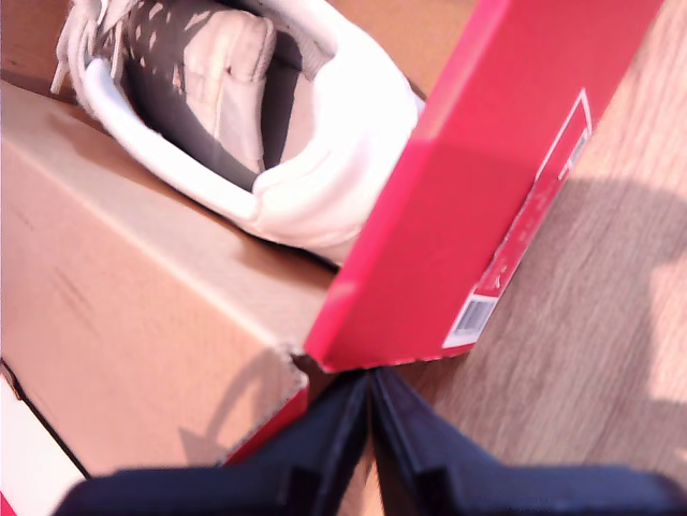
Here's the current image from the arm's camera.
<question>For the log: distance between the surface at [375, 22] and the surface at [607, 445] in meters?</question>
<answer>0.199 meters</answer>
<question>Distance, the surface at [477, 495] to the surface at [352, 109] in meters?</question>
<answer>0.100 meters</answer>
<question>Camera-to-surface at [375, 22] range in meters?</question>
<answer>0.224 meters</answer>
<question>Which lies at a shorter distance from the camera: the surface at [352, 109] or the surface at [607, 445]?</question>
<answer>the surface at [352, 109]</answer>
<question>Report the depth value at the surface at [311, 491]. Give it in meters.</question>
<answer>0.067 meters</answer>
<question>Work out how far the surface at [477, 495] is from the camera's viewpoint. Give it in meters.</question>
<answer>0.053 meters</answer>
